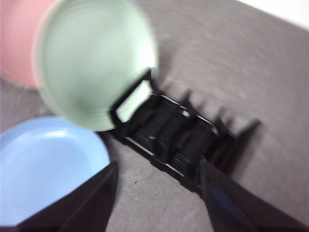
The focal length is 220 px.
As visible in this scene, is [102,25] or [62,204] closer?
[62,204]

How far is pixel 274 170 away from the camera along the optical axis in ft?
1.14

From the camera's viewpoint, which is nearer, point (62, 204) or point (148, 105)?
point (62, 204)

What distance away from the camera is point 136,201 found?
0.32m

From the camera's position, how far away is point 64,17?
28.0cm

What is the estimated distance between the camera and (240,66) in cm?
46.0

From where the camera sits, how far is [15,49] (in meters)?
0.36

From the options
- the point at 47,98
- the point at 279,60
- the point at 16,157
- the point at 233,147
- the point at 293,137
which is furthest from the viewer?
the point at 279,60

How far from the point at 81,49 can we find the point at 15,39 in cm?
13.8

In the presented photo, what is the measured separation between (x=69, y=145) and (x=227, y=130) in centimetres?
26.0

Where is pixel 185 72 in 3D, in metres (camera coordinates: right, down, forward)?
(0.055, -0.088, 0.449)

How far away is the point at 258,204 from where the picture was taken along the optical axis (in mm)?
76

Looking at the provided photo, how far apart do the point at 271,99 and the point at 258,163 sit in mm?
138

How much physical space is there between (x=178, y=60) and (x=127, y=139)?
0.706ft

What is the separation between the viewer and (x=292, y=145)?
1.218ft

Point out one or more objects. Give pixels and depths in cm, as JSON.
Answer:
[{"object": "rack", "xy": [181, 137], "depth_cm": 35.5}]

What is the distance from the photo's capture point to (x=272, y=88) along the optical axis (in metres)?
0.43

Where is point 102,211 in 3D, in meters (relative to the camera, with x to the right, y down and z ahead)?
(-0.025, 0.043, 0.098)
